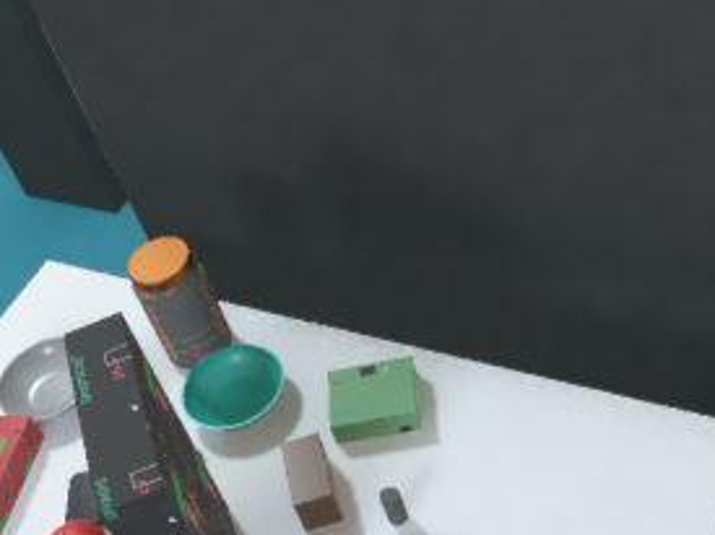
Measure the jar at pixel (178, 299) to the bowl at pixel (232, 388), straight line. 12 cm
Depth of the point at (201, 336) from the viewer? 134 cm
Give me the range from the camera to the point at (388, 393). 125 cm
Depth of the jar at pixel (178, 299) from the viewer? 129 cm
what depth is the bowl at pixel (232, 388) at 134 cm
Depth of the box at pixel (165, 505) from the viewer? 90 cm
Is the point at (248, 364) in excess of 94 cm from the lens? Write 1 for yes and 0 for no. 1
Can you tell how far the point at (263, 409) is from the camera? 130 cm
